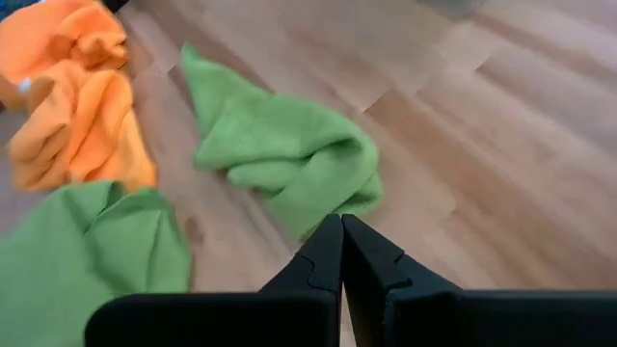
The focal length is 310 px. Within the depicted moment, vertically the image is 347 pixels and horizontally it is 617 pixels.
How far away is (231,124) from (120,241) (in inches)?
5.95

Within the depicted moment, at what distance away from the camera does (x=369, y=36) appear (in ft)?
1.071

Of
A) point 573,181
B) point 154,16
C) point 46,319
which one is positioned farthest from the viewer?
point 154,16

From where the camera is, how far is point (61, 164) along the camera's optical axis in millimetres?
376

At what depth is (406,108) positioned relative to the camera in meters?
0.282

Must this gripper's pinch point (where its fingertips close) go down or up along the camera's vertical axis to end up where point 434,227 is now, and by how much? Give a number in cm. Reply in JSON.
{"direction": "down", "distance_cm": 2.2}

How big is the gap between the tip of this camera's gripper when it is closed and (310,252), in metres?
0.036

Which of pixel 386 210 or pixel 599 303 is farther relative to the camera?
pixel 386 210

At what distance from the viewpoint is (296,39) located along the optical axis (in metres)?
0.359

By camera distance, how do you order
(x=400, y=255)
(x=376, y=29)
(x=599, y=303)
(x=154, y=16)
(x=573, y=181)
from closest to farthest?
(x=599, y=303) → (x=400, y=255) → (x=573, y=181) → (x=376, y=29) → (x=154, y=16)

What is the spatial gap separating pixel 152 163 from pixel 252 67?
0.159 m

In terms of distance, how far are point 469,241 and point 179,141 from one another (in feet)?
1.018

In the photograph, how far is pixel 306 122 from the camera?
0.274 metres

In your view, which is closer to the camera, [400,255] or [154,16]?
[400,255]

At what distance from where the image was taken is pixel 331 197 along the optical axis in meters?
0.229

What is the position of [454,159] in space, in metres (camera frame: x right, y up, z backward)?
(0.113, 0.012, -0.251)

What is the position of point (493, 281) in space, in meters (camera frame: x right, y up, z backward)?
(0.122, -0.074, -0.212)

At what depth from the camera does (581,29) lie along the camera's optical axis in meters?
0.257

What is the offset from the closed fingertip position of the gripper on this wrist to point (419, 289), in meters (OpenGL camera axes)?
(0.009, -0.003, 0.051)

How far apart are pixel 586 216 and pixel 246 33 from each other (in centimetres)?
38.5

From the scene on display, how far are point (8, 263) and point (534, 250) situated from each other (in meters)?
0.436

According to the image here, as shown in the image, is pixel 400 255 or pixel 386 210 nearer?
pixel 400 255

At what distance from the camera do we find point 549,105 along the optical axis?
24.3 centimetres

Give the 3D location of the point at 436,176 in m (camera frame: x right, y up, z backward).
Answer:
(0.098, -0.002, -0.251)

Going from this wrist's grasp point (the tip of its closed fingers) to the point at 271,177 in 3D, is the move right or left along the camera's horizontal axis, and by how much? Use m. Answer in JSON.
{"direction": "left", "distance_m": 0.046}

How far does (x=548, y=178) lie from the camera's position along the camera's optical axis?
0.225 meters
